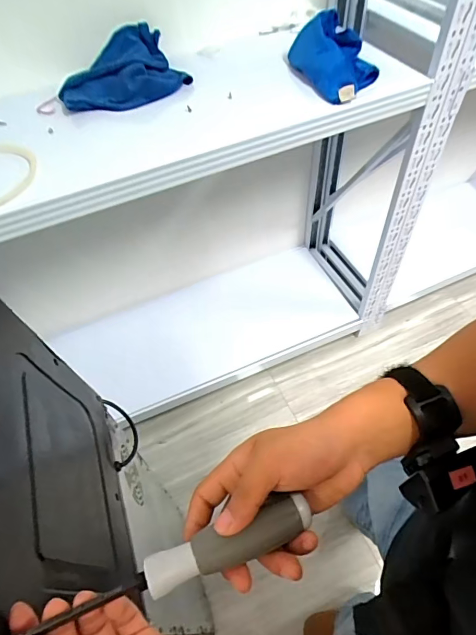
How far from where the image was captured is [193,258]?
1.483 metres

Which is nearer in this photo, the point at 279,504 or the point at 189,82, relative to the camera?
the point at 279,504

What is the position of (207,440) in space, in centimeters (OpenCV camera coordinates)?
(-9.8, 39.4, 133.6)

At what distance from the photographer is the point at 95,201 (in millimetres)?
704

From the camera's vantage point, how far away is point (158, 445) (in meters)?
1.323

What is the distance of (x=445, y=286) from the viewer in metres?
1.584

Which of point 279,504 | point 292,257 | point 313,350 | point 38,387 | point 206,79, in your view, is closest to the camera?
point 279,504

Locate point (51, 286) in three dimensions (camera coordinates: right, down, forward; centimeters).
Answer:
(-58.6, -9.6, 130.7)

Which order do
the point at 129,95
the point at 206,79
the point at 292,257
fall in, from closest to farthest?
the point at 129,95
the point at 206,79
the point at 292,257

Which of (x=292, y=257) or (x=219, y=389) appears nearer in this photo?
(x=219, y=389)

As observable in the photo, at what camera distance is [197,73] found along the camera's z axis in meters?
1.011

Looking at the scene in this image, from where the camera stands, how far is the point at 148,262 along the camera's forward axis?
4.628 feet

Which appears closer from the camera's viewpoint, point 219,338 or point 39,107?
point 39,107

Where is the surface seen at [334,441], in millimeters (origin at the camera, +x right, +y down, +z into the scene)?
(65, 83, 280)

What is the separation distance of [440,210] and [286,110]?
90.0 cm

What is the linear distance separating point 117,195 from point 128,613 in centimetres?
61.3

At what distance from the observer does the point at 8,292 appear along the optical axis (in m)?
1.231

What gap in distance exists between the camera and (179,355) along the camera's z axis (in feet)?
5.383

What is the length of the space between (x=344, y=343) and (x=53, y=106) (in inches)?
44.53

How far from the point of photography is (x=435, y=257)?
5.167 feet

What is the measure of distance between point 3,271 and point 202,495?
1.116m

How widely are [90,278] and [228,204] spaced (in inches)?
20.12

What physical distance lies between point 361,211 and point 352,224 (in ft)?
0.219
